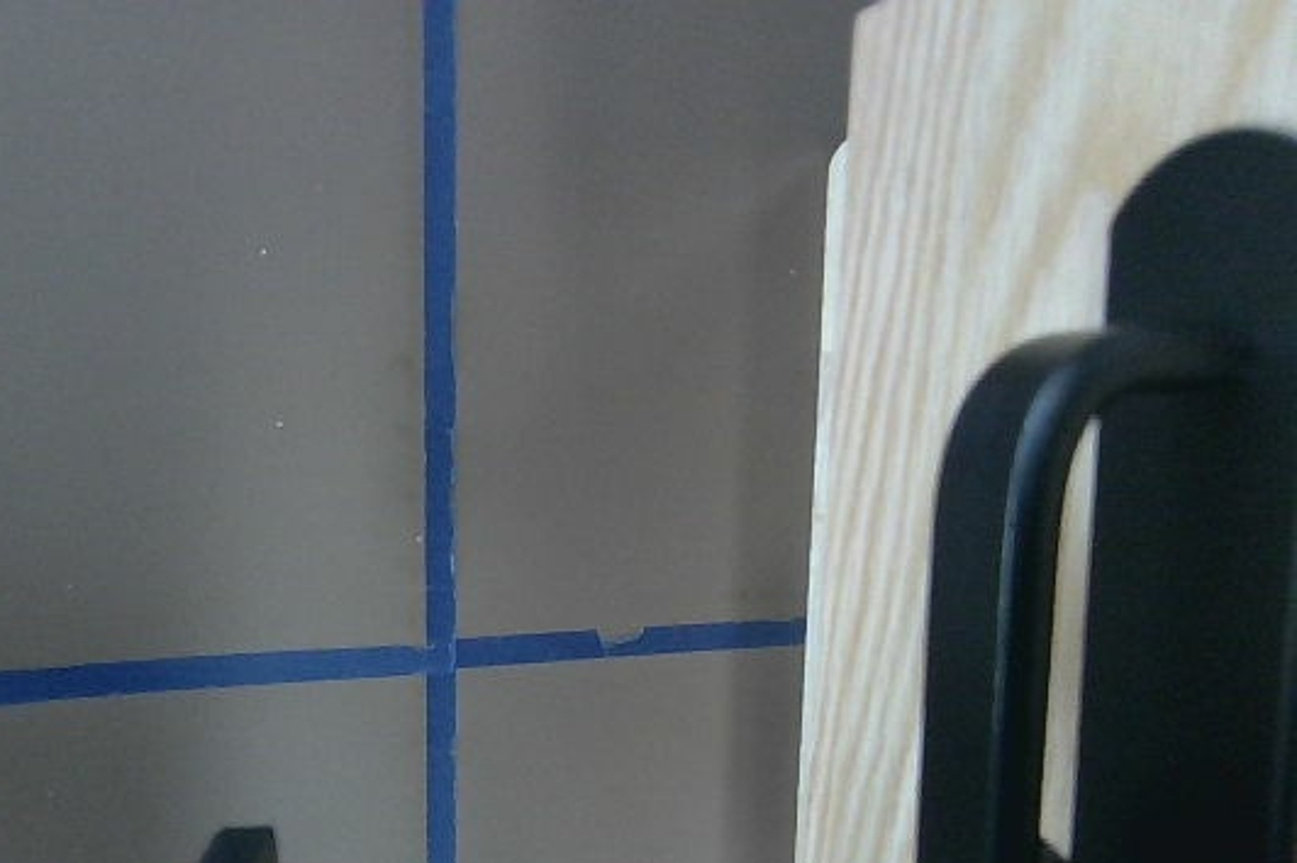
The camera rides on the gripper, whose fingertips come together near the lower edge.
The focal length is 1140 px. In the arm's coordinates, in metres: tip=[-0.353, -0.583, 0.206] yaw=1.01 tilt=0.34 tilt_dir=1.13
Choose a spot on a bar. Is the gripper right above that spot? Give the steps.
Bar: pixel (981, 732)
Spot straight below the gripper: (368, 606)
Error right in the picture ≈ 0.024 m
Error up in the picture ≈ 0.027 m (as if seen from straight overhead; perspective puts the point's pixel below the landing spot)
Picture right, in the arm's axes = (cos(yaw), sin(yaw)) = (cos(1.01), sin(1.01)) = (0.532, 0.847)
Picture up, in the arm's axes = (-sin(yaw), cos(yaw)) = (-0.847, 0.532)
Move = error right · picture right + error up · picture up = 0.024 · (0.532, 0.847) + 0.027 · (-0.847, 0.532) = (-0.010, 0.035) m
Goal = tip + move = (-0.353, -0.583) + (-0.010, 0.035) = (-0.363, -0.548) m
Length of the move = √((-0.010)² + 0.035²) = 0.036 m
Lined up (within 0.02 m)? 0.036 ≥ 0.02, so no
